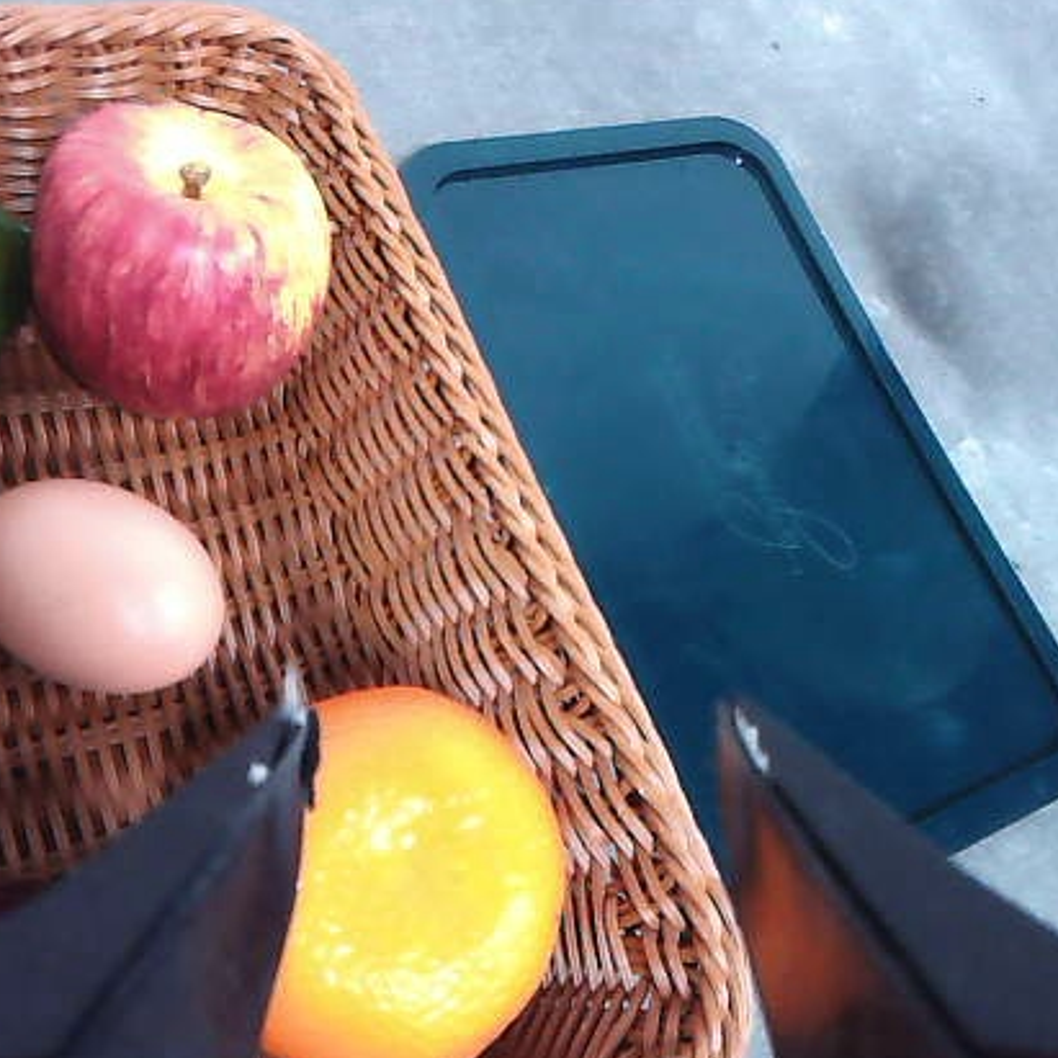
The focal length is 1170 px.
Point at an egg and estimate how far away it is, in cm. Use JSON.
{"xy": [91, 588], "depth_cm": 25.1}
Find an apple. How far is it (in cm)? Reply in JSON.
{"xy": [178, 256], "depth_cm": 26.3}
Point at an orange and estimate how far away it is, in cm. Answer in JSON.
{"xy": [415, 881], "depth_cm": 22.7}
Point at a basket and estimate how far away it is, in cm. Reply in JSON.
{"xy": [441, 485], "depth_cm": 29.7}
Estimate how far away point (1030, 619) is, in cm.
40.0
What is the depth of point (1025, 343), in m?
0.474
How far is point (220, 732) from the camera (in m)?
0.286
